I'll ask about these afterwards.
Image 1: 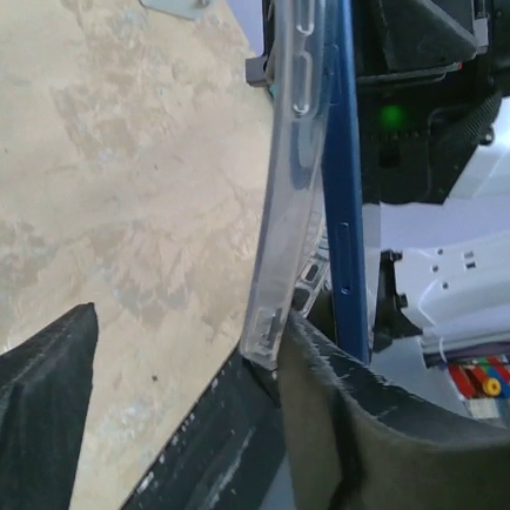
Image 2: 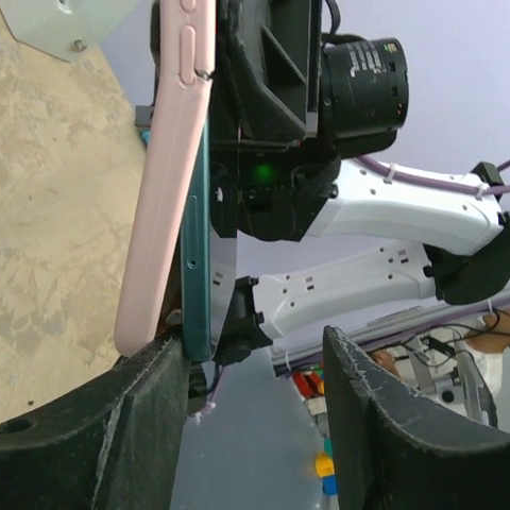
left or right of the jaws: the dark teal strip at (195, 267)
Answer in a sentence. Aligning the TCP with the dark teal strip at (195, 267) requires a shift to the left.
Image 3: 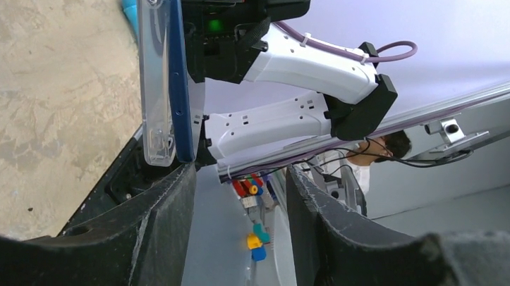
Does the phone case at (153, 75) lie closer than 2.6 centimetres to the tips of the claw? nope
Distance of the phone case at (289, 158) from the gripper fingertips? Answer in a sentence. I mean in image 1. The straight-line distance between the gripper tips and the phone case at (289, 158) is 6.2 centimetres.
